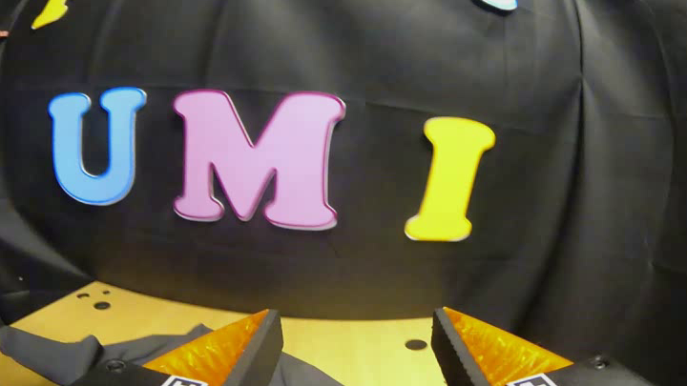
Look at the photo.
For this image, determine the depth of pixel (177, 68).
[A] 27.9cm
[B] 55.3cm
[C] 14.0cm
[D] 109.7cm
[B]
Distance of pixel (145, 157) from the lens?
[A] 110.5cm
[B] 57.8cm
[B]
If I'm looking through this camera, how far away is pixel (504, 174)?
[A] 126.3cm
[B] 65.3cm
[B]
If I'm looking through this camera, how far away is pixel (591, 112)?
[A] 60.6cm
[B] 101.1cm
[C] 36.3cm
[A]
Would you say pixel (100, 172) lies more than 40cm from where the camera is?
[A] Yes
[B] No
[A]
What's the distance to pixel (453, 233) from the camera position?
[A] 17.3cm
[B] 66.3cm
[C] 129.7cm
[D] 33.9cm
[B]
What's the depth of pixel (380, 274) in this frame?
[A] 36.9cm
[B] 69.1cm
[B]
